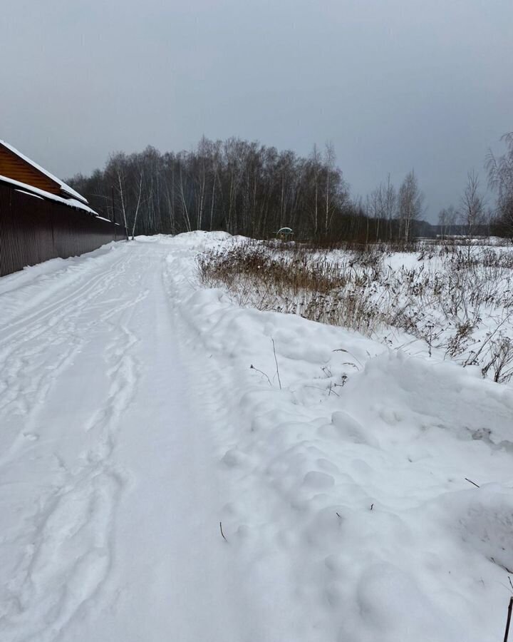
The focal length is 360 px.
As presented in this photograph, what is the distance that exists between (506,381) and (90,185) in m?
76.1

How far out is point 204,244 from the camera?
93.2ft

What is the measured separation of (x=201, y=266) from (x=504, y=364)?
7553 mm

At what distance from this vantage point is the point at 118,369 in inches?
149

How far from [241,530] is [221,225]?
151 feet

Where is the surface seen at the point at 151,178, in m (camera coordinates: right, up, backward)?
(-15.25, 20.63, -52.19)

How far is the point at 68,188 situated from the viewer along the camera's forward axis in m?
26.3

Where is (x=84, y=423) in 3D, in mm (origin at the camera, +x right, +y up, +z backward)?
(-1314, -781, -2746)

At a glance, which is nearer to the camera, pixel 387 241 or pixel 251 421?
pixel 251 421

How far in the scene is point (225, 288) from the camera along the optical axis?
799 centimetres

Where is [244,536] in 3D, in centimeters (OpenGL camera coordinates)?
(-6, -101, -168)

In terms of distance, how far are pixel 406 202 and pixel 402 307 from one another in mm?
34630

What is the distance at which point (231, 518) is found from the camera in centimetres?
181

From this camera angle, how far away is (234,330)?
15.3 ft

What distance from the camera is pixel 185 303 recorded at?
6.86 m

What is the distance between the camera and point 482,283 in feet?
25.8

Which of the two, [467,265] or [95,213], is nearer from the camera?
[467,265]

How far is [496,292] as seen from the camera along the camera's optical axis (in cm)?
695

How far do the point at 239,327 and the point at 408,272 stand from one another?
6.48 m

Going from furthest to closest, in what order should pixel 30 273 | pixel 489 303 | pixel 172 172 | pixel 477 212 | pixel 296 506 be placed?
pixel 172 172, pixel 477 212, pixel 30 273, pixel 489 303, pixel 296 506

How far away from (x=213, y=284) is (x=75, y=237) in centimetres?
1233

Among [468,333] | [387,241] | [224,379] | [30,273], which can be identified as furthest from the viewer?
[387,241]

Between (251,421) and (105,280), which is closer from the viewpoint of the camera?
(251,421)
